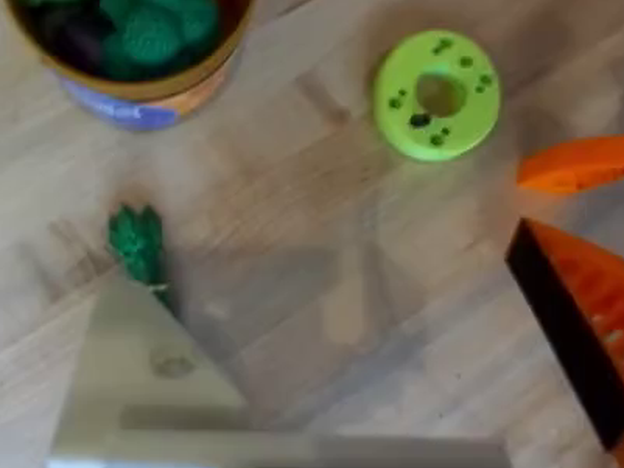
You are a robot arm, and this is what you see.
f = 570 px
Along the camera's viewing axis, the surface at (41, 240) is 36.6 cm out.
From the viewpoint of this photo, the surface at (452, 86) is 43.8 cm away.
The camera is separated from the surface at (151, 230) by 37.6 cm.
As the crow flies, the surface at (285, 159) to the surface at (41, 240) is 18.0 cm.
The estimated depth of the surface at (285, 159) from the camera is 41.4 cm.
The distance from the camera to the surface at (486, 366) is 41.5 cm.
